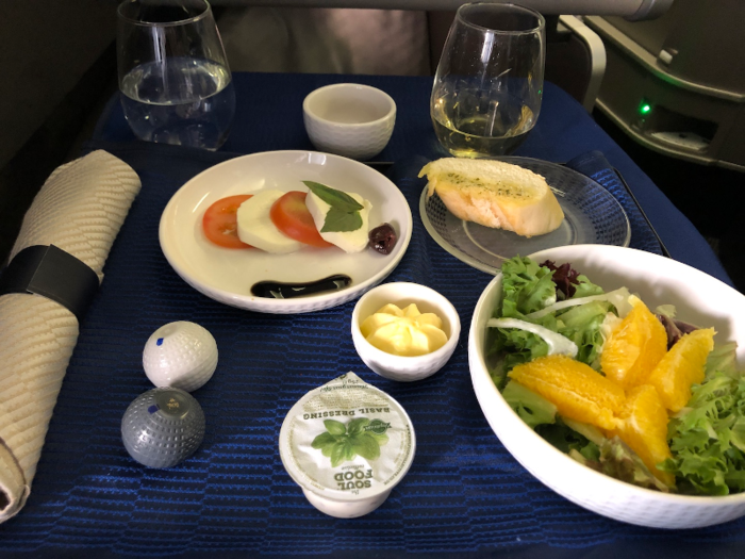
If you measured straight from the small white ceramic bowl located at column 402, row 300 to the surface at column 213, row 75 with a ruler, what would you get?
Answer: 0.222m
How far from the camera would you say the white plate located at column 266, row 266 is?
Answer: 0.438m
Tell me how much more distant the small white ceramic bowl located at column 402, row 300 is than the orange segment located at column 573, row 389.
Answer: 0.077m
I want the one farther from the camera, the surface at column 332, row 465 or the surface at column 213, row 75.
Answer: the surface at column 213, row 75
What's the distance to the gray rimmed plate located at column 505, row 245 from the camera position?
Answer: 0.463m
